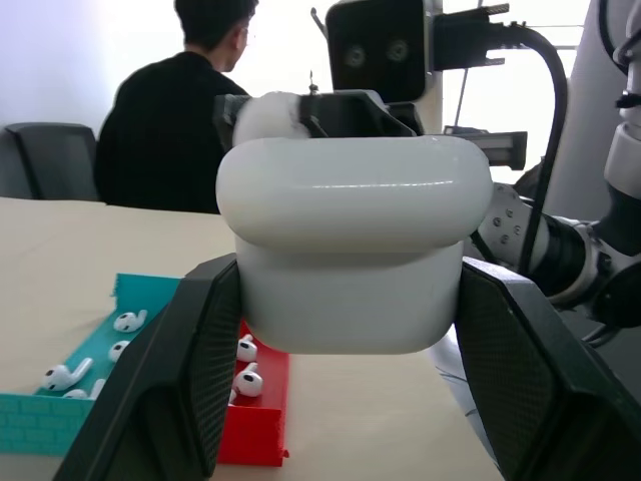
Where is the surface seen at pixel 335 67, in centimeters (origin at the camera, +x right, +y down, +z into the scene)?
(0.6, -7.3, 16.5)

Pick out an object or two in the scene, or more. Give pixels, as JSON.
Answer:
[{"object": "person", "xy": [184, 120]}]

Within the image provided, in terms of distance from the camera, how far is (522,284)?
7.6 cm

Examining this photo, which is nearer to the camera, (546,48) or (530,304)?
(530,304)

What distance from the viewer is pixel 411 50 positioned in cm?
15.6

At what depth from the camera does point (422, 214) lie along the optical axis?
0.07 metres

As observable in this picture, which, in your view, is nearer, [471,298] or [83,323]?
[471,298]

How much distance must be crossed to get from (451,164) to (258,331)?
0.06 metres

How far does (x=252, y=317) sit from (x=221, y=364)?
1.6 cm

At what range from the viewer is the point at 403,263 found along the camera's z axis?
81 mm

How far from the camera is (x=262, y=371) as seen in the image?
27.8cm

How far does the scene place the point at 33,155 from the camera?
3.375 feet

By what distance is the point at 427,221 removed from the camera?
0.236 feet

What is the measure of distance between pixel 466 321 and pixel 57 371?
0.26 meters

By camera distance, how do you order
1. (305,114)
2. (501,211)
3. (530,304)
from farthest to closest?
(501,211) > (305,114) > (530,304)

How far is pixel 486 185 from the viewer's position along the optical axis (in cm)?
7.4

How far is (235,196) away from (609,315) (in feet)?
0.98

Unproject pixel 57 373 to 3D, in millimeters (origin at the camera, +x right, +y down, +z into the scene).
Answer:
(-163, 82, 242)
